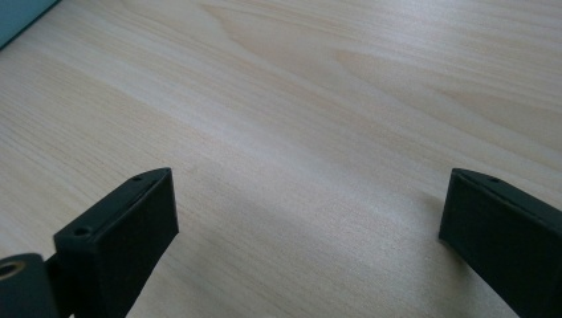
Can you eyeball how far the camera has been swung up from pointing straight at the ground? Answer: 27 deg
